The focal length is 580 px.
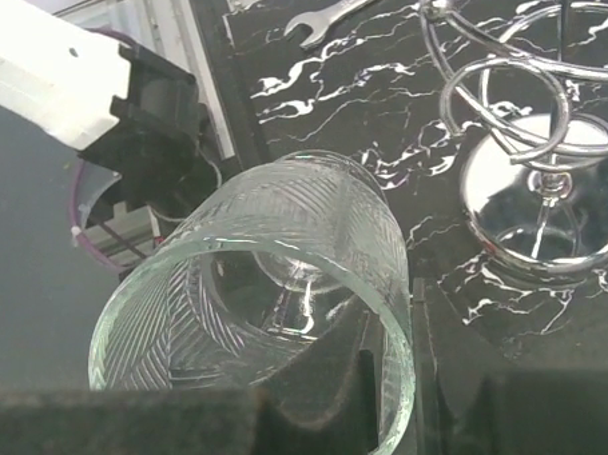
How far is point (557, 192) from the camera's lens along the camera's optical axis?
17.07 inches

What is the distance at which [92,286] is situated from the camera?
531mm

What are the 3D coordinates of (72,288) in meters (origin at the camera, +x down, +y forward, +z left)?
(0.052, 0.534, 0.192)

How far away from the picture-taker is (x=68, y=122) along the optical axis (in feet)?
1.295

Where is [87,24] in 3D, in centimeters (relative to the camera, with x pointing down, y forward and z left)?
(-22.8, 69.3, 23.7)

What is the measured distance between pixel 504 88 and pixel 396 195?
0.142 m

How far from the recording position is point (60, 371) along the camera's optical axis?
19.77 inches

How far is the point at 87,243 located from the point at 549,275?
0.395 m

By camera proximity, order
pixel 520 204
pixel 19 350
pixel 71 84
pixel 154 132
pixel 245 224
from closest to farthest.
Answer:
pixel 245 224, pixel 71 84, pixel 154 132, pixel 520 204, pixel 19 350

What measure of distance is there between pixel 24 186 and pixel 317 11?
0.332 m

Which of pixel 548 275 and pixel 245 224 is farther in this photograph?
pixel 548 275

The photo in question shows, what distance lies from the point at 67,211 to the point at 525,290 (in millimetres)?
414

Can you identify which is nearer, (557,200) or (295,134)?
(557,200)

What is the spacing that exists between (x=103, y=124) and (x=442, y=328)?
0.340m

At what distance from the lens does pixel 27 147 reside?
0.625m

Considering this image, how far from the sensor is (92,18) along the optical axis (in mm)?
695

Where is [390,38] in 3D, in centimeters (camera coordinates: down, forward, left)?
(-18.7, 56.0, -8.6)

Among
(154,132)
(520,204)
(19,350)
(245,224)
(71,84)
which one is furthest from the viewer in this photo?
(19,350)

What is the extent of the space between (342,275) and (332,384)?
36mm

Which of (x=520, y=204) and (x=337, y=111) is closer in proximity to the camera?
(x=520, y=204)

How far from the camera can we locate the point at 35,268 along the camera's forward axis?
555 millimetres

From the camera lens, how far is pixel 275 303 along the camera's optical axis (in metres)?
0.181

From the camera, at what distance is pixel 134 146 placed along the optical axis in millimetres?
416
